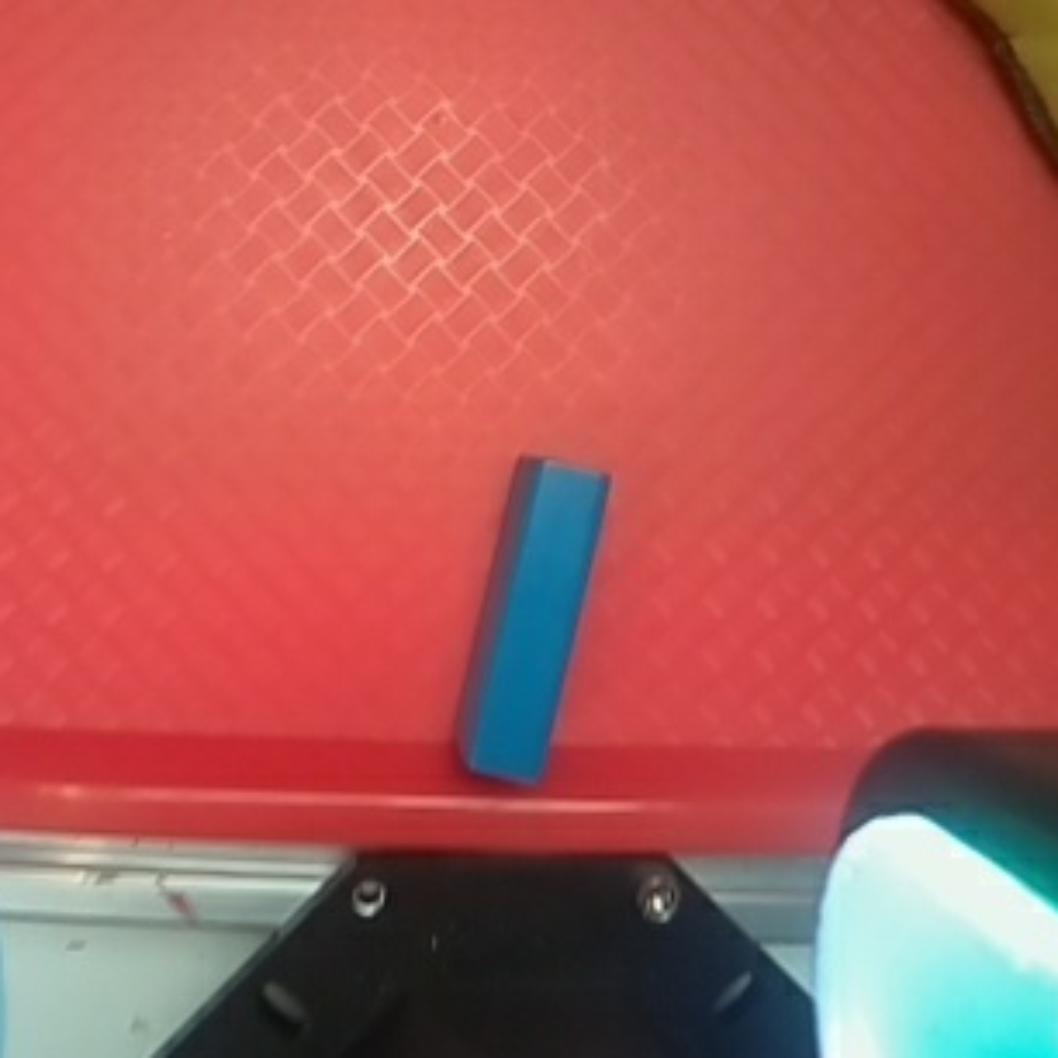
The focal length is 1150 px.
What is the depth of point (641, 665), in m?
0.247
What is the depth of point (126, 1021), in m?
0.247
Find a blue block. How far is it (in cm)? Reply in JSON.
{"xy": [551, 520], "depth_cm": 22.4}
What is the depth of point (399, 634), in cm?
24.7
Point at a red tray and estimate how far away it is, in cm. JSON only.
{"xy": [36, 302], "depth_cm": 25.0}
